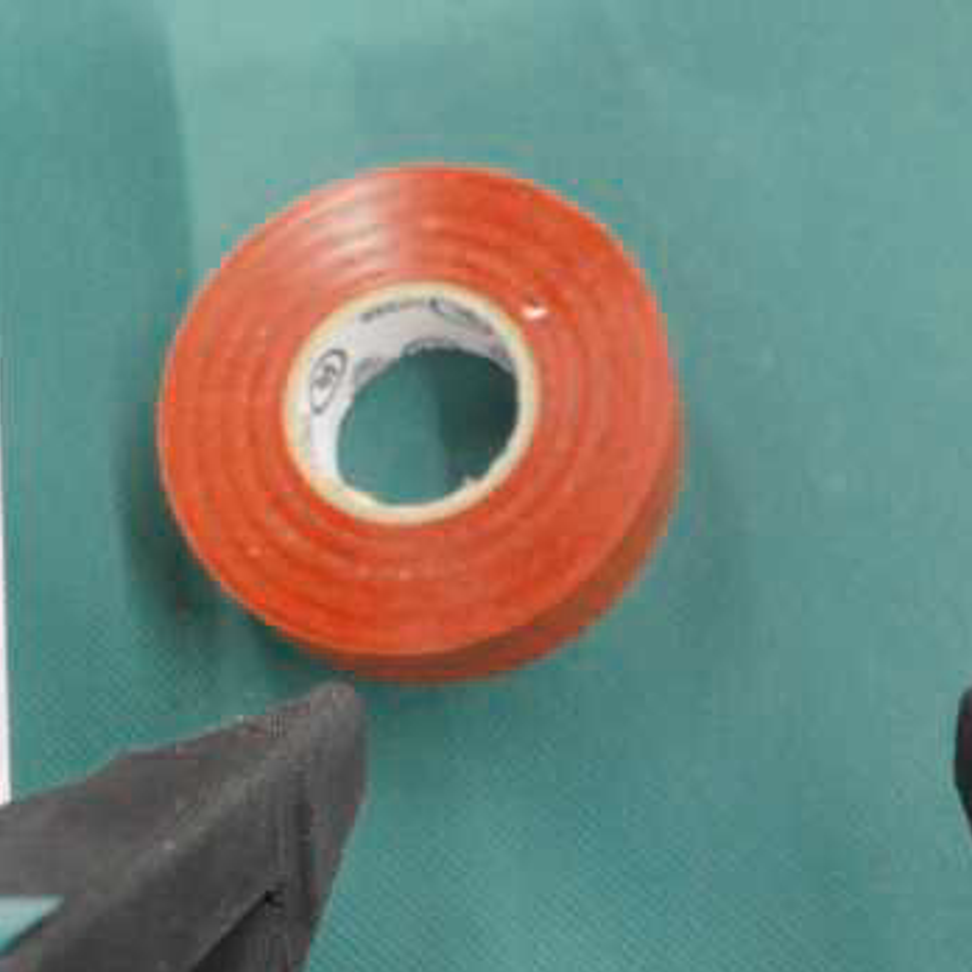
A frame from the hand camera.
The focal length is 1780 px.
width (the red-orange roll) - 0.07 m
